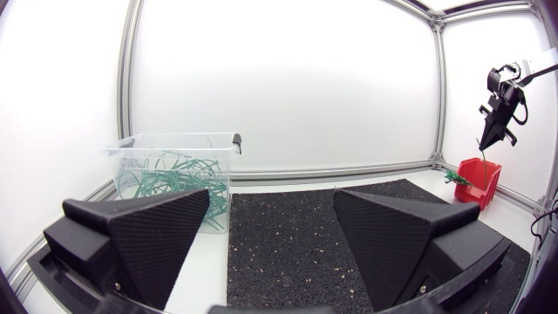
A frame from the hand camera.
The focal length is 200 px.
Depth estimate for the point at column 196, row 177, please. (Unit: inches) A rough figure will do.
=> I'd say 12 inches.
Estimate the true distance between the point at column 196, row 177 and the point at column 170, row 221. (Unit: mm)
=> Estimated: 270 millimetres.
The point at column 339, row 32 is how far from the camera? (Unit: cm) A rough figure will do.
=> It's 59 centimetres away.
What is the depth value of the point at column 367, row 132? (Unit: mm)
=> I'd estimate 679 millimetres.
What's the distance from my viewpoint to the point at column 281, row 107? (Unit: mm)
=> 615 millimetres or so.
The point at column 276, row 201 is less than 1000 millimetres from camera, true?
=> yep
